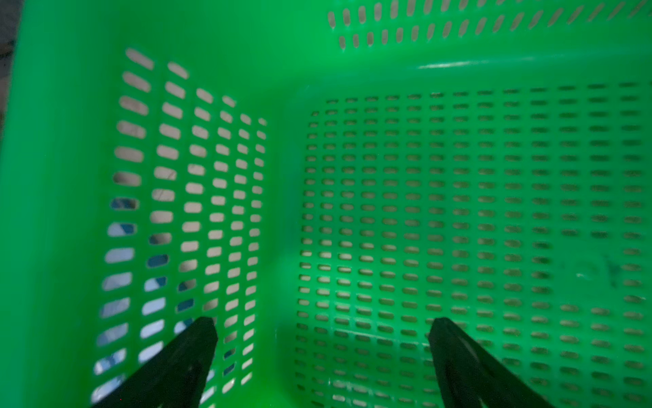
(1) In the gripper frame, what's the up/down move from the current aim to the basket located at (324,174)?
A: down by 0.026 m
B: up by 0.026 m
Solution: B
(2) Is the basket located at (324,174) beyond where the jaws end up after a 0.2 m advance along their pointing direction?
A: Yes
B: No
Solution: B
